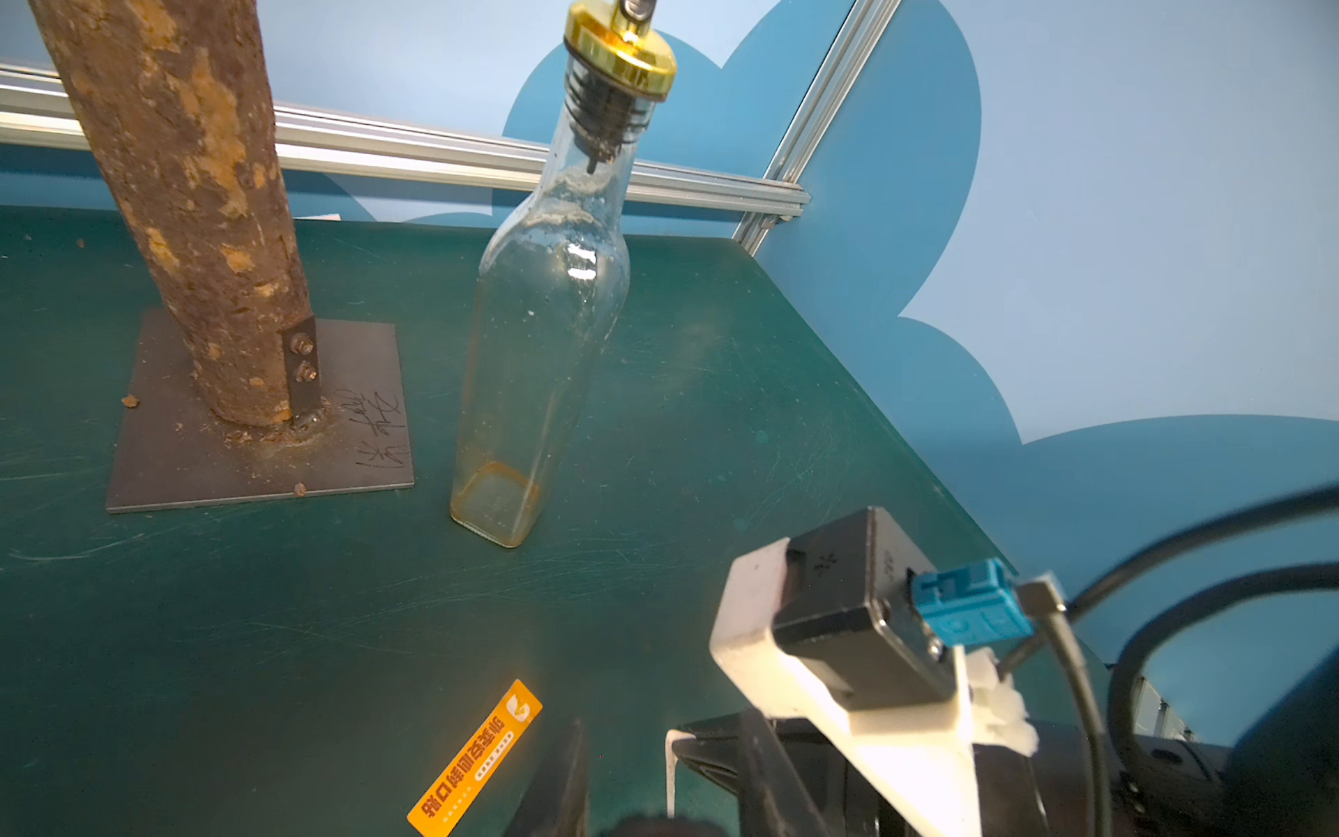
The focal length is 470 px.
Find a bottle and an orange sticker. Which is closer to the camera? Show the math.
Bottle: at (551, 291), depth ≈ 17.9 cm
Orange sticker: at (471, 768), depth ≈ 24.2 cm
Comparison: 17.9 < 24.2
Answer: bottle
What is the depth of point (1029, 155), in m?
0.48
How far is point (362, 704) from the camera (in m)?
0.24
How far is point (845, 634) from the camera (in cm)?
9.5
